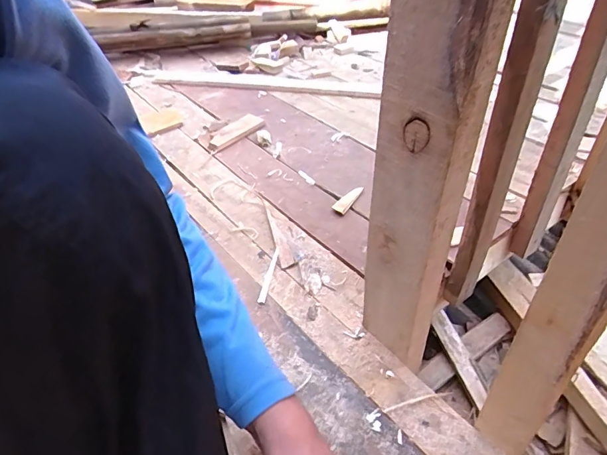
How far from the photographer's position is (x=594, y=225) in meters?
0.33

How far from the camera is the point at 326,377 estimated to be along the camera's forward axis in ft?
1.99

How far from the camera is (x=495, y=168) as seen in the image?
58.5cm

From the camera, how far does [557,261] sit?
370 millimetres

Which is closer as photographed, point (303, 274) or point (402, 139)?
point (402, 139)

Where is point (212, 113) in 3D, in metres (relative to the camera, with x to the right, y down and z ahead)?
(-0.259, -0.326, 1.275)

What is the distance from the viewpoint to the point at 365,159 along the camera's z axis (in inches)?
42.26

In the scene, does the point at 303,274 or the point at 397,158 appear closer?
the point at 397,158

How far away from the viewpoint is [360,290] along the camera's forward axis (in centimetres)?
72.8

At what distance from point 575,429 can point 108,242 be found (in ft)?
3.10

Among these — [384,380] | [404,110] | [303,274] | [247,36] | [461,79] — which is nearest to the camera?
[461,79]

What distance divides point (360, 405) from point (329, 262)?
0.27 meters

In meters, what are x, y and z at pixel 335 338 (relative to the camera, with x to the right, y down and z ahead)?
(0.048, 0.166, 0.663)

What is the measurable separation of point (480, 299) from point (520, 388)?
2.278ft

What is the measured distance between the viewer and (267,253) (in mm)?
812

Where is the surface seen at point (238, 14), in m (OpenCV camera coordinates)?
(-0.258, -0.851, 1.775)

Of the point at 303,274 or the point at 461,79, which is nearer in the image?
the point at 461,79

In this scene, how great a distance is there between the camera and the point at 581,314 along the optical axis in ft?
1.20

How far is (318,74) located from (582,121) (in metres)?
0.98

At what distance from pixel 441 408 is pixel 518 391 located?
0.13 m

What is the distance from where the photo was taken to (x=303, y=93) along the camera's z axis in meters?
1.38

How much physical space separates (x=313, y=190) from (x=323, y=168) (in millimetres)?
93

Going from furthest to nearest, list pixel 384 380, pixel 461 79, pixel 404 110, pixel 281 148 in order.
1. pixel 281 148
2. pixel 384 380
3. pixel 404 110
4. pixel 461 79
